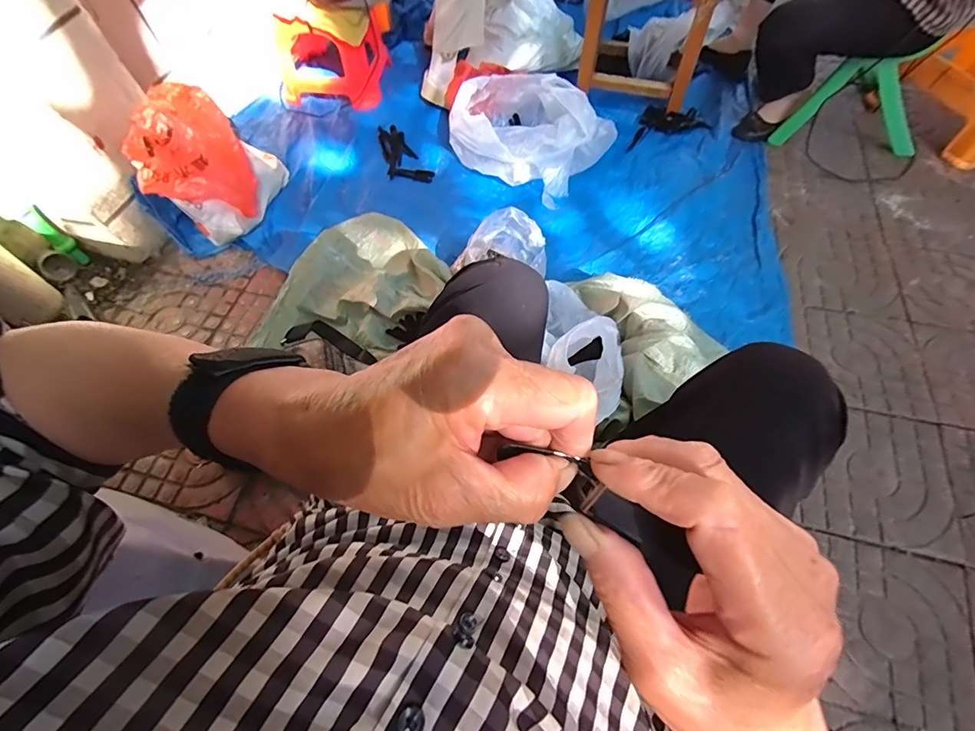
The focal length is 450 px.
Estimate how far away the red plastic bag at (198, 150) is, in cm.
101.6
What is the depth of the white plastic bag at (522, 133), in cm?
125.4
